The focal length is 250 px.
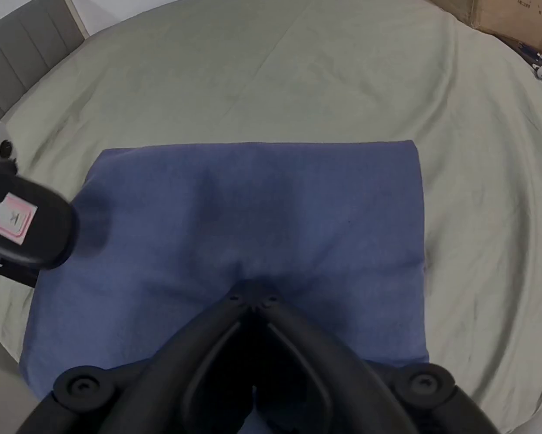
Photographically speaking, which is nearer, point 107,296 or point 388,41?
point 107,296

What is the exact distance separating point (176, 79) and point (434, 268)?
0.338m

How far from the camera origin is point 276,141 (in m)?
0.191

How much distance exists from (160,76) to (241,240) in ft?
0.996

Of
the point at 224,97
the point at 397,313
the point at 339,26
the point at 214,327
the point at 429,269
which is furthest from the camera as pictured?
the point at 339,26

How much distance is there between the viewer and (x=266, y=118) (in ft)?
0.679

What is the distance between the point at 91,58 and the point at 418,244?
808 mm

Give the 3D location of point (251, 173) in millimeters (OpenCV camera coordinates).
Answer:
(-11, -23, 131)

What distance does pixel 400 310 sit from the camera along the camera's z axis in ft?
0.341

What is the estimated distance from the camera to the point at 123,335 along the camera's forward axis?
0.103 m

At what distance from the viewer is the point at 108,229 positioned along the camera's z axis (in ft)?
0.423

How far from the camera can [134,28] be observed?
1.809 feet

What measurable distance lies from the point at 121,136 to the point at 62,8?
4.157 ft

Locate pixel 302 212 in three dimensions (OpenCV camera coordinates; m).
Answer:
(0.016, -0.002, 0.122)

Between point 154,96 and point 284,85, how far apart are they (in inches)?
6.53

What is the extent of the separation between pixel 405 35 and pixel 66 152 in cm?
51.5

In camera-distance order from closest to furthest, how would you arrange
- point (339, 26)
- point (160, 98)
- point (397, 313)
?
1. point (397, 313)
2. point (160, 98)
3. point (339, 26)

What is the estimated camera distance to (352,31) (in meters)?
0.289

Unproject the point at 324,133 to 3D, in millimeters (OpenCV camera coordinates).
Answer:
(44, -66, 189)

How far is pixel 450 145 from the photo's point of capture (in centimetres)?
16.6

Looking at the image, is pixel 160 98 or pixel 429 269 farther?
pixel 160 98

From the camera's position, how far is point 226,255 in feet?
0.397
